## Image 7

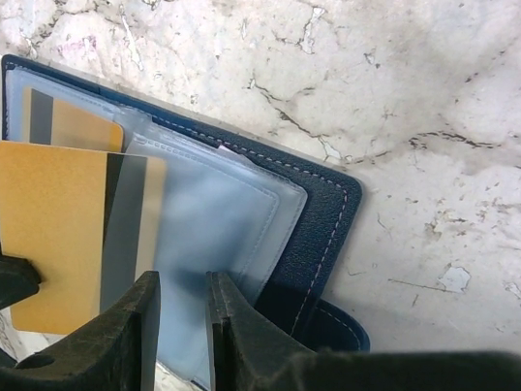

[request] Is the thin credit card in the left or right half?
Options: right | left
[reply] left
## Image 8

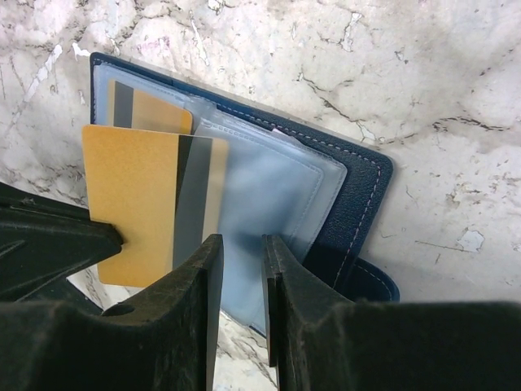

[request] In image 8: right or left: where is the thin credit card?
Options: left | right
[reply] left
